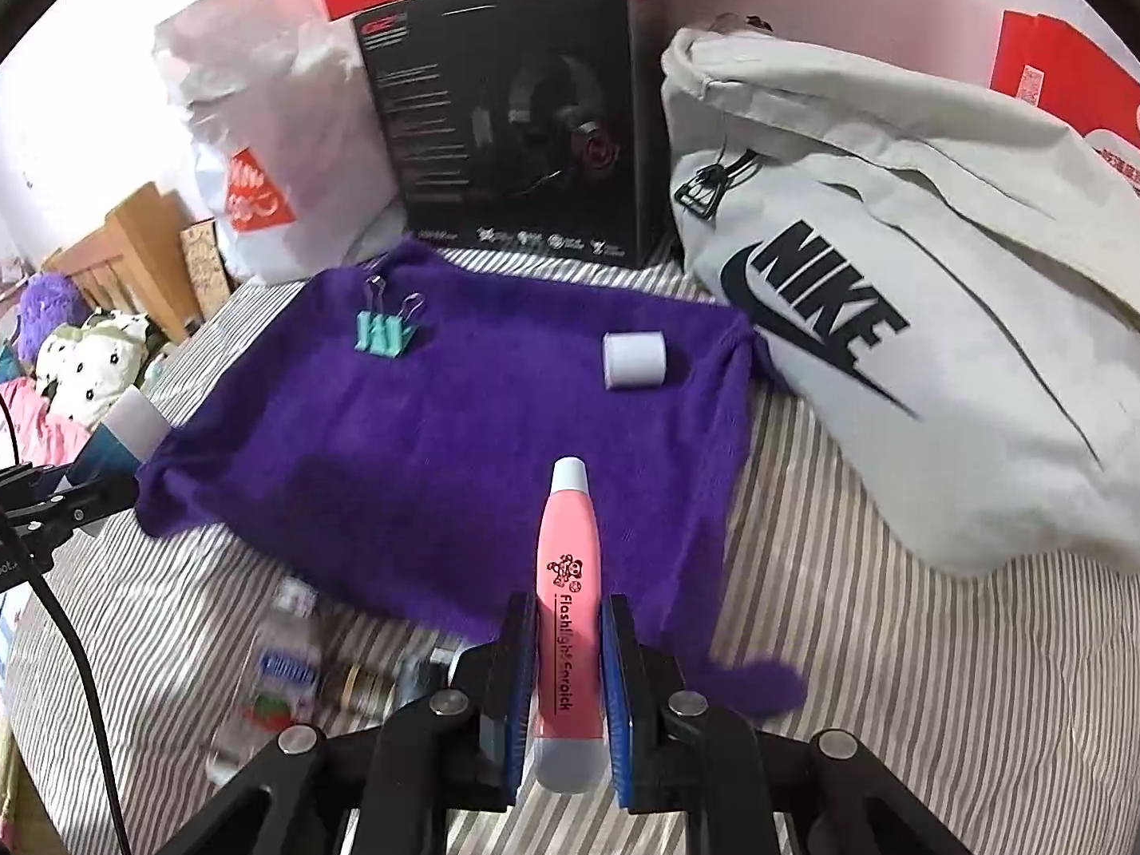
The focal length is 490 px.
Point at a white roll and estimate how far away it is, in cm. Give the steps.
Location: (635, 360)
Endpoints: (603, 361), (666, 359)
Size in the image = √((666 − 603)² + (361 − 359)²) = 63 px
Physical size ≈ 3.4 cm
Distance from the camera = focal length × physical size / size in the image = 490 × 3.4 / 63 = 26.4 cm
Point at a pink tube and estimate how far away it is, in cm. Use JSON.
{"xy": [568, 562], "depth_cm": 12.3}
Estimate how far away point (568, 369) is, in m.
0.288
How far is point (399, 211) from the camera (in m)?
0.379
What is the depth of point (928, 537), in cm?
18.8
